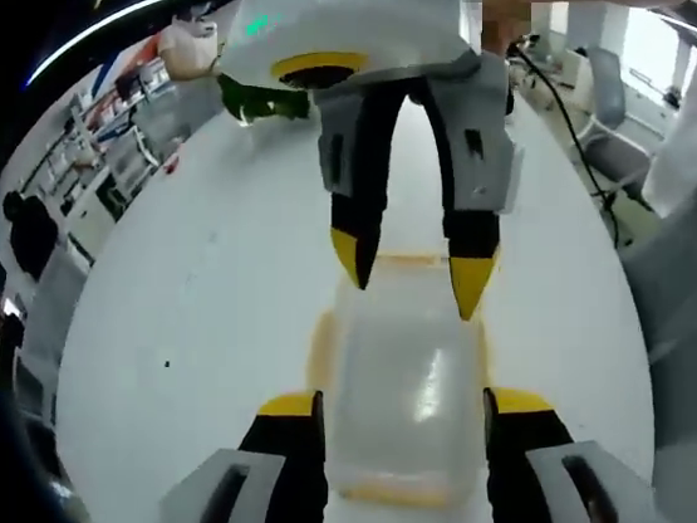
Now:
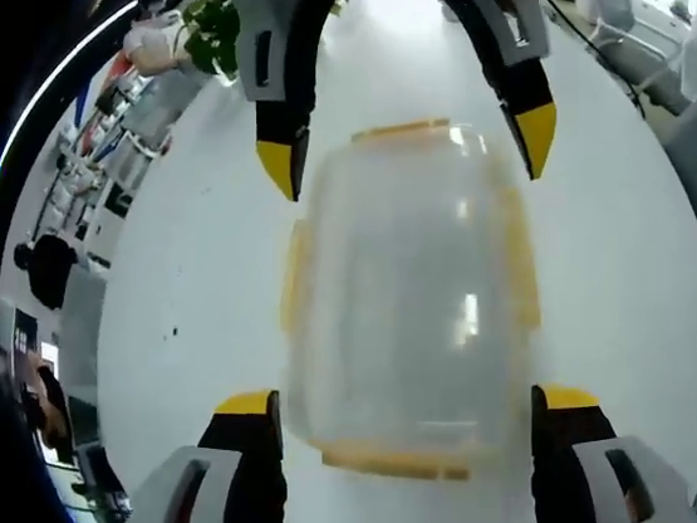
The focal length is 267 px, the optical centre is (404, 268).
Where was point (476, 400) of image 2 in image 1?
[438, 461]
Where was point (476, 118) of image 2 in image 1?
hidden
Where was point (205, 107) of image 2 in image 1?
[217, 141]
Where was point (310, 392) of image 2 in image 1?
hidden
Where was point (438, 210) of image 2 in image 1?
[423, 316]
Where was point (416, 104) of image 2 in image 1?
[416, 213]
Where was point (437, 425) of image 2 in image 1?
[407, 477]
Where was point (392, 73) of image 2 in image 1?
[399, 172]
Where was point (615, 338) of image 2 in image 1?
hidden
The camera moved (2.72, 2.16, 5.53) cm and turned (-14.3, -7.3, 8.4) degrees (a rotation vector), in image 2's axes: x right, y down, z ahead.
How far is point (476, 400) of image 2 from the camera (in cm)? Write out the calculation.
In image 1: (438, 461)
Lens distortion: too large to triangulate
Depth by eye ≈ 15.0 cm
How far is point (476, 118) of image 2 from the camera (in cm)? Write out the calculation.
In image 1: hidden, so can't triangulate
Depth by eye ≈ 22.7 cm
